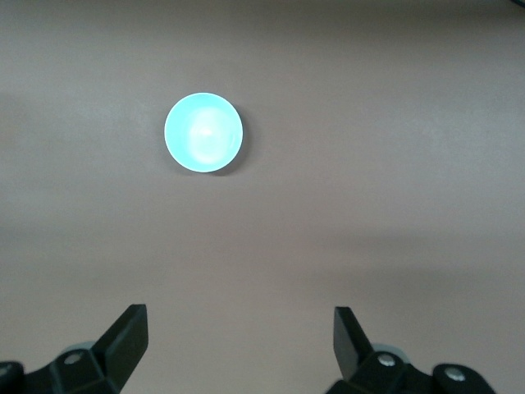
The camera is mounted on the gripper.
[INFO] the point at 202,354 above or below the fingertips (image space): below
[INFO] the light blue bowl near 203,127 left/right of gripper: left
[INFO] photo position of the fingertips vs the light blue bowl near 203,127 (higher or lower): lower
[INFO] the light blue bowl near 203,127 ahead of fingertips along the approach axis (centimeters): 37
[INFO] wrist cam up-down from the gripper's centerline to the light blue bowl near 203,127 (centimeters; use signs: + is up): 13
